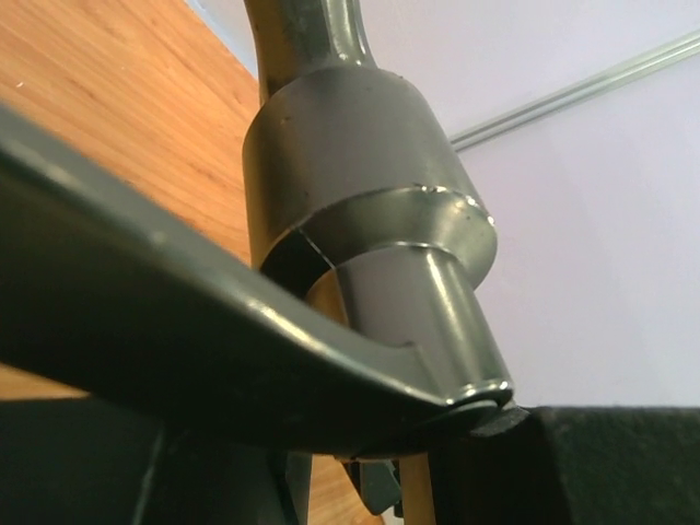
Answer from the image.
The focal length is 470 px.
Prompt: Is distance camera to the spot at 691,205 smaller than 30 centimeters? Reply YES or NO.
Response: NO

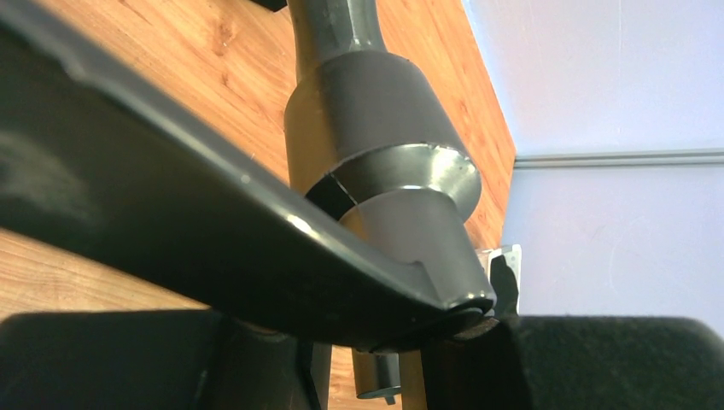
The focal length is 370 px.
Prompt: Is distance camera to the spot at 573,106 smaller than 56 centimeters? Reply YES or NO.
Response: NO

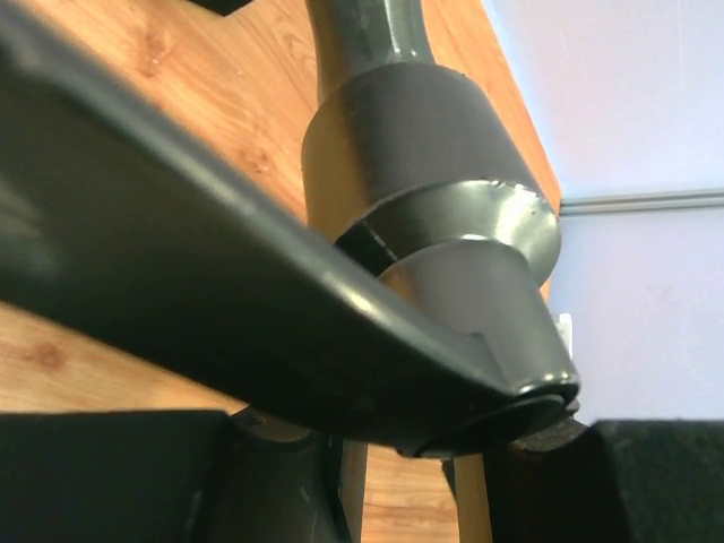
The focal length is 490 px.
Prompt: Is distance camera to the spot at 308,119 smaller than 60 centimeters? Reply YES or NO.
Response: YES

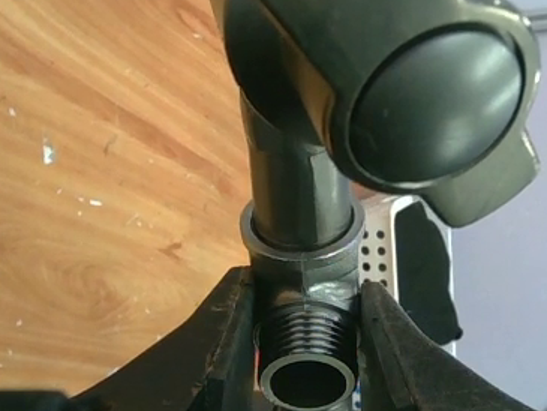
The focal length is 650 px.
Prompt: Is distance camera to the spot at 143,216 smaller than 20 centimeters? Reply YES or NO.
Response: NO

